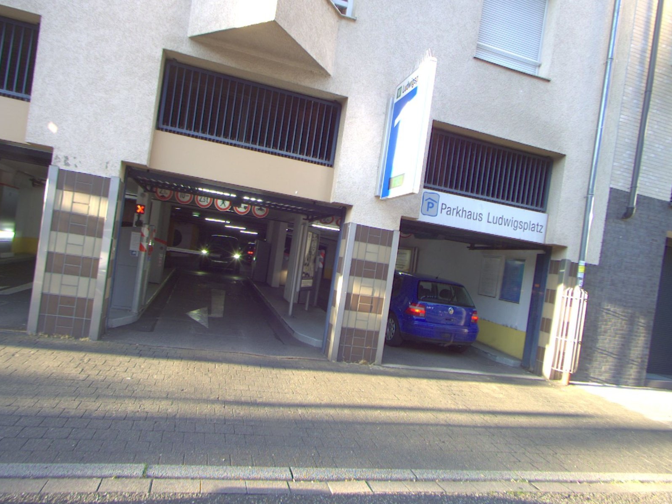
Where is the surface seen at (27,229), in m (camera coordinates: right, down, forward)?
(-9.76, -0.70, 12.59)

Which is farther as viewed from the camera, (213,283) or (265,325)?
(213,283)

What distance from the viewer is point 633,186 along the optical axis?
25.2 feet

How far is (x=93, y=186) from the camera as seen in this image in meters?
5.09

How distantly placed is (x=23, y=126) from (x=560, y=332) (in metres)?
8.60

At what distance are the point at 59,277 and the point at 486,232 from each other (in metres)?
6.36

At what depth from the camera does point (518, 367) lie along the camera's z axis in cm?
802

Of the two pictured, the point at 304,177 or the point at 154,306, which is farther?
the point at 154,306

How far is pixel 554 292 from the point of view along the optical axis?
7558mm

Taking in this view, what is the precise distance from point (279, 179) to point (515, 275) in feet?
18.2

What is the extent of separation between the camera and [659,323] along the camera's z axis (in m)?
8.97

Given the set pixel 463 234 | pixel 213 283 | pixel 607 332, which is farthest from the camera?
pixel 213 283

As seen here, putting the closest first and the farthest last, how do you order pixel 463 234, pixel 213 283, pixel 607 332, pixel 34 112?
1. pixel 34 112
2. pixel 463 234
3. pixel 607 332
4. pixel 213 283

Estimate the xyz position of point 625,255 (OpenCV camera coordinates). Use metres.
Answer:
(5.20, 0.08, 7.80)

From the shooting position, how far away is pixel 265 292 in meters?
12.1

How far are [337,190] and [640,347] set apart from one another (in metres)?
6.43

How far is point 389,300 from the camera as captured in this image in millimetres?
6374

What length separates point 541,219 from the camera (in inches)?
292

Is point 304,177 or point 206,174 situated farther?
point 304,177

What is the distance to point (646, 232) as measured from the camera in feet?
26.0

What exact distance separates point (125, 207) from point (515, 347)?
25.0 ft

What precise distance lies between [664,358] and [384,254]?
6.99 metres

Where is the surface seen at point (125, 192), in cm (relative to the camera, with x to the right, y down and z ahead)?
(-291, -80, 558)
